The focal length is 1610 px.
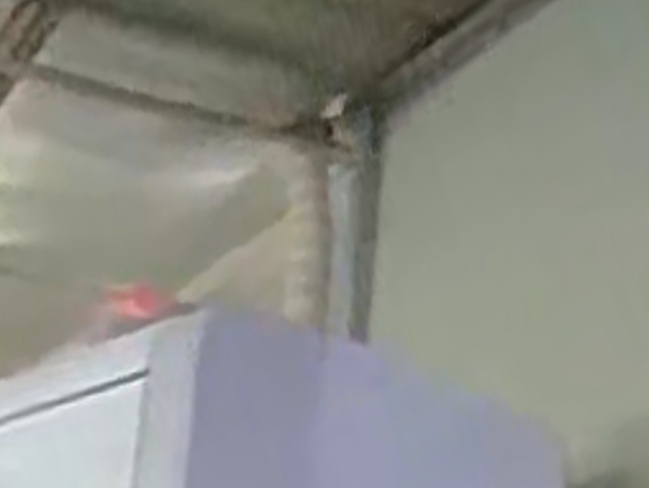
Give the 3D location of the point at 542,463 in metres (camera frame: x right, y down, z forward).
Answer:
(0.186, 0.187, 1.361)

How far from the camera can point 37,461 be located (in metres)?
1.276

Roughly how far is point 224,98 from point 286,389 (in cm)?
102.4

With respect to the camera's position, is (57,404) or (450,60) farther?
(450,60)

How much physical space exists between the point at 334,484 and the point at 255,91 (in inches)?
39.55

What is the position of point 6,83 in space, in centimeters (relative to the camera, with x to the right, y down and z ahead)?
(-42.9, -21.8, 221.9)

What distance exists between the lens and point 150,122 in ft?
7.669

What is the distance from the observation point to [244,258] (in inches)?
92.10

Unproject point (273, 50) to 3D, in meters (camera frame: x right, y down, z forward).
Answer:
(-0.066, -0.250, 2.081)

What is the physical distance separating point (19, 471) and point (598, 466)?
0.514m

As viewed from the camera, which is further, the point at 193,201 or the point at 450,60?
the point at 193,201

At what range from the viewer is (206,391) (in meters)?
1.220

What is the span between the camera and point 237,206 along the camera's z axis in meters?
2.604

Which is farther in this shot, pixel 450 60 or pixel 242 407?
pixel 450 60

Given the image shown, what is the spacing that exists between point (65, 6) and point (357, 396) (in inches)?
33.36

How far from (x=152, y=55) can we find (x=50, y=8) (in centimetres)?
15.8

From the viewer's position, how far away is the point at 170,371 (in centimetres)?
119.4

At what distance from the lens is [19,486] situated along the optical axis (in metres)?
1.299

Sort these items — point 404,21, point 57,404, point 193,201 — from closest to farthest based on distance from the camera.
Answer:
point 57,404 → point 404,21 → point 193,201

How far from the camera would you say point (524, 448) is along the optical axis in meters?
1.356

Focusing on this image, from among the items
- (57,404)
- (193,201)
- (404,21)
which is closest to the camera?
(57,404)

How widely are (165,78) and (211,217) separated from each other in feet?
1.505

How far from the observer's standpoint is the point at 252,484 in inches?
50.23
